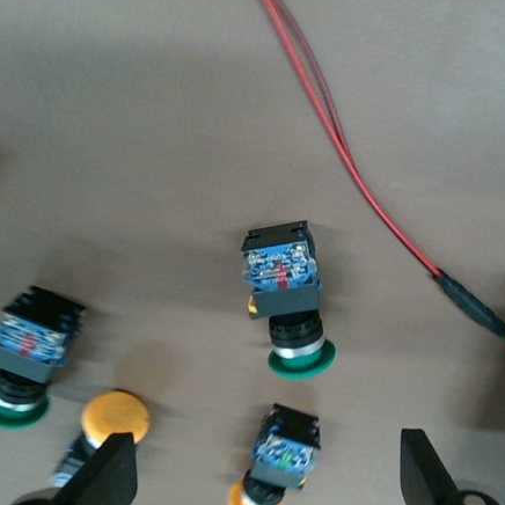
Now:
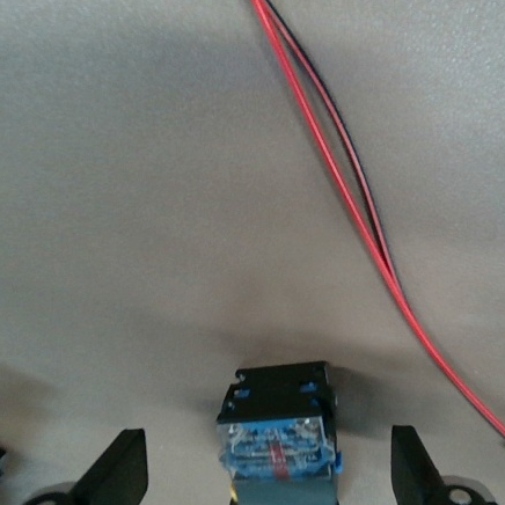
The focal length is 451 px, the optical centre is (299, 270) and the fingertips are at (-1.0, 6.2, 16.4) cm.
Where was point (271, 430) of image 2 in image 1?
[276, 253]
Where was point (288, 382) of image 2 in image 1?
[284, 230]
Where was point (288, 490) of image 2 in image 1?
[288, 295]
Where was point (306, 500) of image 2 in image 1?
[300, 302]
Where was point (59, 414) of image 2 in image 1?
[124, 274]
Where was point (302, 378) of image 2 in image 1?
[293, 227]
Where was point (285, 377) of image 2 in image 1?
[281, 228]
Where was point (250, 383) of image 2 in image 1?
[259, 233]
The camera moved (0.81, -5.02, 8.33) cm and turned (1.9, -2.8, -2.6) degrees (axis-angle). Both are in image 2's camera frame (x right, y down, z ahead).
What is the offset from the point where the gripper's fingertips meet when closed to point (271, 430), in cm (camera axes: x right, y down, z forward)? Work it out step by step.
Same point in image 1: (276, 253)
Lens distortion: small
Without the rotation = (276, 253) rotated by (-1.9, 2.8, 2.6) degrees = (299, 267)
Shift in y = 267 - 430 = -163 px
Pixels from centre = 267 - 270 = -3 px
Depth = (focal length · move down - pixels from centre · move ahead) / shift = (451 · (-5.02) - (-3) · 8.33) / (-163) = (-2264.02 - (-24.99)) / (-163) = -2239.03 / (-163) = 13.7 cm
Right of the camera = (x - centre x) · depth / focal length = (271 - 299) · 13.7 / 451 = -0.9 cm
Down from the camera = (y - centre y) · depth / focal length = (430 - 270) · 13.7 / 451 = 4.9 cm
From the fingertips = (right, down, depth) - fingertips = (-0.9, 4.9, 13.7) - (-1.0, 6.2, 16.4) = (0.1, -1.3, -2.7) cm
Would the fingertips close on that exact spot? maybe
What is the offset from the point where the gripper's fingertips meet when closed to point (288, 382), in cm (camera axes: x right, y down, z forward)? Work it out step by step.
Same point in image 1: (284, 230)
Lens distortion: small
Without the rotation = (284, 230) rotated by (-1.9, 2.8, 2.6) degrees = (308, 245)
Shift in y = 245 - 382 = -137 px
Pixels from centre = 245 - 270 = -25 px
Depth = (focal length · move down - pixels from centre · move ahead) / shift = (451 · (-5.02) - (-25) · 8.33) / (-137) = (-2264.02 - (-208.25)) / (-137) = -2055.77 / (-137) = 15.0 cm
Right of the camera = (x - centre x) · depth / focal length = (288 - 299) · 15.0 / 451 = -0.4 cm
Down from the camera = (y - centre y) · depth / focal length = (382 - 270) · 15.0 / 451 = 3.7 cm
From the fingertips = (right, down, depth) - fingertips = (-0.4, 3.7, 15.0) - (-1.0, 6.2, 16.4) = (0.6, -2.5, -1.4) cm
Would the fingertips close on that exact spot? no
